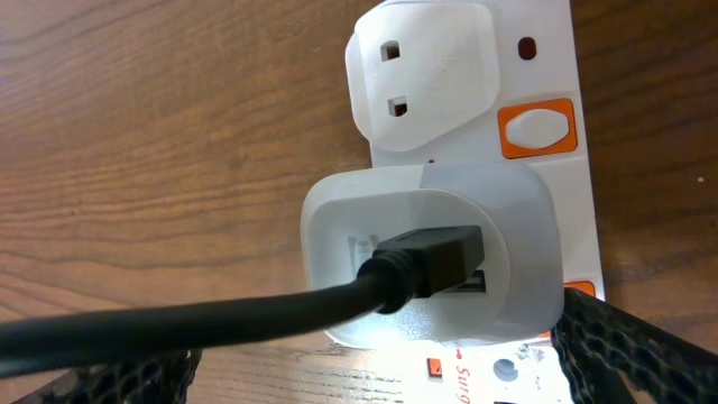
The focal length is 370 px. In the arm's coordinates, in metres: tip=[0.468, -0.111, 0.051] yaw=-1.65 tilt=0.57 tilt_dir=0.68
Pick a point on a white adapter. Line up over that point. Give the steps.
White adapter: at (373, 203)
Spot straight below the gripper: (358, 330)
Offset right in the picture ≈ 0.005 m
Offset up in the picture ≈ 0.035 m
Picture right, in the arm's axes = (cos(yaw), sin(yaw)) = (cos(-1.65), sin(-1.65)) = (-0.079, -0.997)
Picture up, in the arm's axes = (-sin(yaw), cos(yaw)) = (0.997, -0.079)
Move = offset right × picture right + offset up × picture up = 0.005 × (-0.079, -0.997) + 0.035 × (0.997, -0.079) = (0.035, -0.008) m
Goal = tip + move = (0.468, -0.111) + (0.035, -0.008) = (0.503, -0.119) m
Distance to move = √(0.035² + (-0.008)²) = 0.036 m
Lined up to begin with (within 0.02 m)? 0.036 ≥ 0.02, so no
